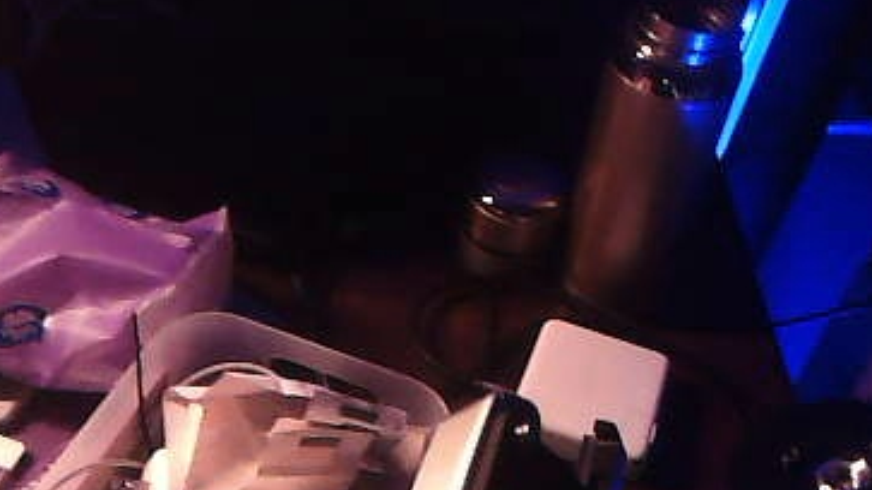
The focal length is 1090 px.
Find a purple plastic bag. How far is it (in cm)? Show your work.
Pixel: (22, 279)
Edges: (34, 386), (84, 191)
Apparent span = sqrt((84 - 34)**2 + (386 - 191)**2) = 201 px
Real span ~ 10.1 cm
Distance from the camera = focal length * real span / apparent span = 1090 * 10.1 / 201 = 54.8 cm
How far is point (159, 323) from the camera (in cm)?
53.3
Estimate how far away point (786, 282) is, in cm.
181.8
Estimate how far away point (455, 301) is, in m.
0.681
